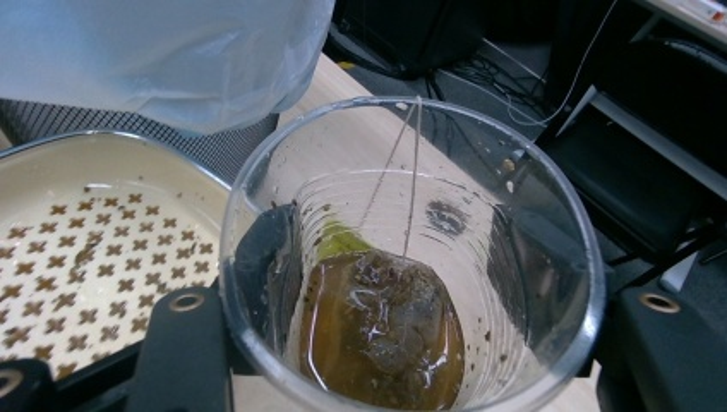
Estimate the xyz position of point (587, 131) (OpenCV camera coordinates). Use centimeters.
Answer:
(67.2, -22.2, 110.9)

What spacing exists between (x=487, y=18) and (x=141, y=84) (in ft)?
6.999

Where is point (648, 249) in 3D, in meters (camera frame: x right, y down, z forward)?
(0.685, 0.106, 0.885)

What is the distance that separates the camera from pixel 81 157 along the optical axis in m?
0.191

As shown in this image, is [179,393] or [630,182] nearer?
[179,393]

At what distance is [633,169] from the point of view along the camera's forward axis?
3.416 feet

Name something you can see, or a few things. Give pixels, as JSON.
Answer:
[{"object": "wet tea bag", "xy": [386, 327]}, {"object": "clear plastic cup", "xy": [479, 172]}]

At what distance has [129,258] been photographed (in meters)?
0.181

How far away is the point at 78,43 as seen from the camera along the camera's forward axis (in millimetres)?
130

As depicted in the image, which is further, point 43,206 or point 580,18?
point 580,18

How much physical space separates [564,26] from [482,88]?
46.4 centimetres

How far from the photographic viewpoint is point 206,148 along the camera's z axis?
0.225m

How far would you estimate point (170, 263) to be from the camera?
186 mm

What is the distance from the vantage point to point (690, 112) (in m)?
0.741

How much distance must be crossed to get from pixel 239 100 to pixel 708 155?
0.977 meters

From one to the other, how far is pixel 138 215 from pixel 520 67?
2346mm

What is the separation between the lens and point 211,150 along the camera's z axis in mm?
230

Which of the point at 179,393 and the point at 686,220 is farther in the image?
the point at 686,220
